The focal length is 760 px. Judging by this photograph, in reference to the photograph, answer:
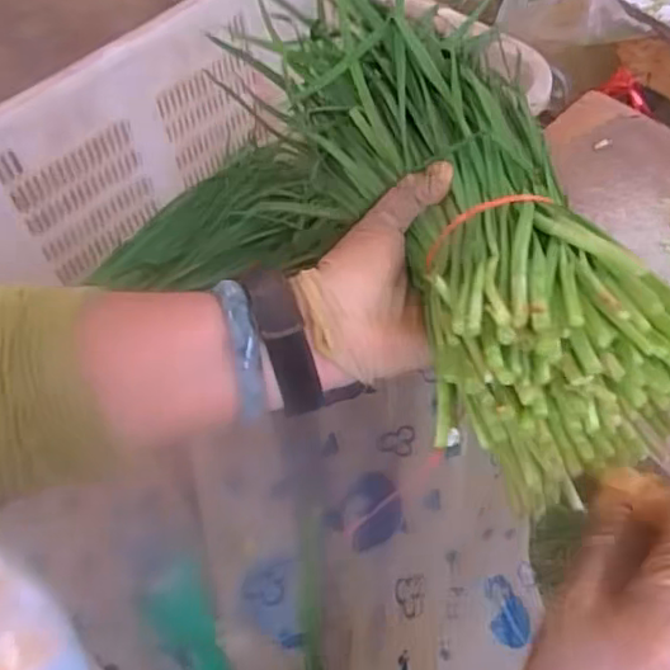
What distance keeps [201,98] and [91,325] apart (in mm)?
767

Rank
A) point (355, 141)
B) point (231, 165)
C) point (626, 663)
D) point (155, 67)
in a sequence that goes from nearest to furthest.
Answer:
point (626, 663), point (355, 141), point (155, 67), point (231, 165)

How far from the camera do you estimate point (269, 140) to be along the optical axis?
4.039 feet

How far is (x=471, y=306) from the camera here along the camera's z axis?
0.299 m

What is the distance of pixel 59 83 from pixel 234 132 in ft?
0.959

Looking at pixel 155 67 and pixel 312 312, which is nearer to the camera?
pixel 312 312

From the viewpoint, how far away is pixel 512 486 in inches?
14.13

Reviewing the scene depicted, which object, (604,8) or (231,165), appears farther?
(231,165)

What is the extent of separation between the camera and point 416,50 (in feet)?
1.733

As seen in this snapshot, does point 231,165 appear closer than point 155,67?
No

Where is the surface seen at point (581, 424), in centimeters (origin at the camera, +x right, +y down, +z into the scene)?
(10.6, 3.7, 31.9)

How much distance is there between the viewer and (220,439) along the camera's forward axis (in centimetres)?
50.4

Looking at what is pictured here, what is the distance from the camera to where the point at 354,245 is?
0.414 m

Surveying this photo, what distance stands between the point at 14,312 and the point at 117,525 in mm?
147

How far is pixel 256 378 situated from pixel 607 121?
0.679 metres

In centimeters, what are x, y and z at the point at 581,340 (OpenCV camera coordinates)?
(10.5, 0.2, 31.3)

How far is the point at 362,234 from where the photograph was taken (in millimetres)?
416

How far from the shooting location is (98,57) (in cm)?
94.2

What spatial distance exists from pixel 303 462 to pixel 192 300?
0.456 feet

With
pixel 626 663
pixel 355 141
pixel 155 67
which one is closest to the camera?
pixel 626 663

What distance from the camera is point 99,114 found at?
0.963 metres

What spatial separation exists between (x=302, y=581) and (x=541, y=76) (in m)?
0.701

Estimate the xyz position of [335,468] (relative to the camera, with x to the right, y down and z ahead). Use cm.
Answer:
(0.3, 7.9, 47.2)
